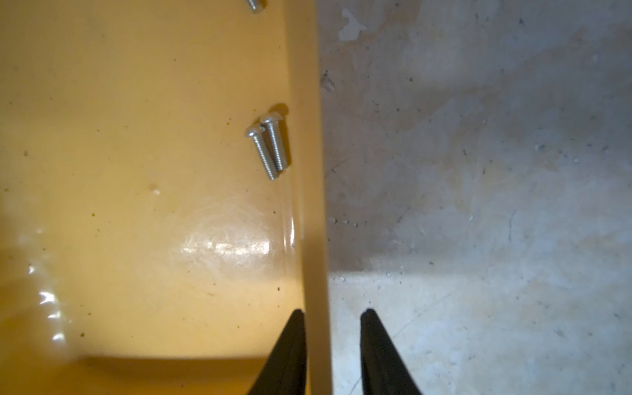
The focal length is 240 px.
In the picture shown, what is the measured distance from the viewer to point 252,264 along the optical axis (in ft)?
0.405

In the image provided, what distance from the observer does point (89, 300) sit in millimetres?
129

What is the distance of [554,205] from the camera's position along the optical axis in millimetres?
116

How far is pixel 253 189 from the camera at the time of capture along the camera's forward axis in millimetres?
113

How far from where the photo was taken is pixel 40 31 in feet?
0.316

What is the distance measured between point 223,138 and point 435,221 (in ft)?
0.352

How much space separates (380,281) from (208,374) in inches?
4.34

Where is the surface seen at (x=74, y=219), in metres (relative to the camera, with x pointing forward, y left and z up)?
(0.117, 0.115, -0.010)

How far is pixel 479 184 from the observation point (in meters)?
0.114

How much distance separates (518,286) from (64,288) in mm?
236

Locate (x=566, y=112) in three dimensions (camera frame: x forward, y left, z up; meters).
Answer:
(0.105, -0.113, 0.036)

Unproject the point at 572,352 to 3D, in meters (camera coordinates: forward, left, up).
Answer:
(0.138, -0.147, -0.083)

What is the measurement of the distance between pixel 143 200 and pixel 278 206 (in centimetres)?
6.4

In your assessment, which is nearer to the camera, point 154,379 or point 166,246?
point 166,246

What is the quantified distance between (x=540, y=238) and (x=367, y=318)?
4.04 inches

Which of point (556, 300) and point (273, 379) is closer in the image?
point (273, 379)

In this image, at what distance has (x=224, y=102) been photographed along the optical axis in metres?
0.103

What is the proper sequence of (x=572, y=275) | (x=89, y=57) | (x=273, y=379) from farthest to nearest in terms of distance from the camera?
(x=572, y=275)
(x=89, y=57)
(x=273, y=379)

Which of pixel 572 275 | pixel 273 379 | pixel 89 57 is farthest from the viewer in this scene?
pixel 572 275

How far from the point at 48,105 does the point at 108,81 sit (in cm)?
2.9

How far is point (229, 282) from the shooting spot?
12.6 centimetres

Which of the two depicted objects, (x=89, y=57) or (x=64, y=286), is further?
(x=64, y=286)

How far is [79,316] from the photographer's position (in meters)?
0.132
